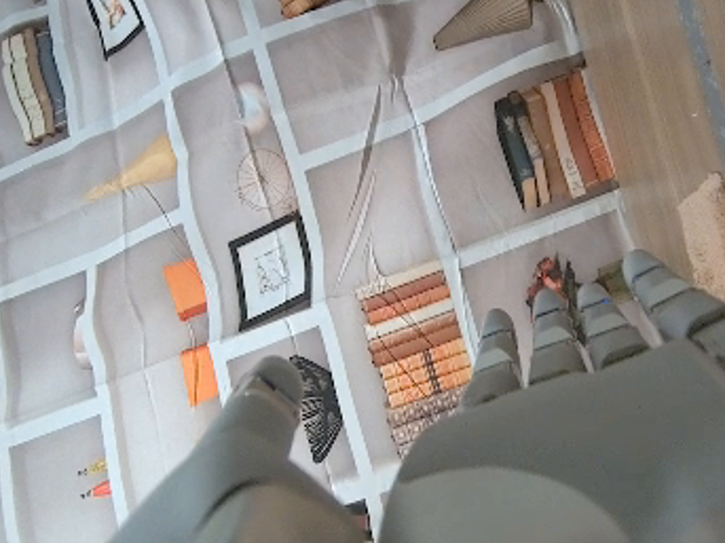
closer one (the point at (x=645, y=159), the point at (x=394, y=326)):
the point at (x=645, y=159)
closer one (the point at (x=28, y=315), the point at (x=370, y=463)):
the point at (x=370, y=463)
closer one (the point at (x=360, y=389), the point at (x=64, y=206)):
the point at (x=360, y=389)
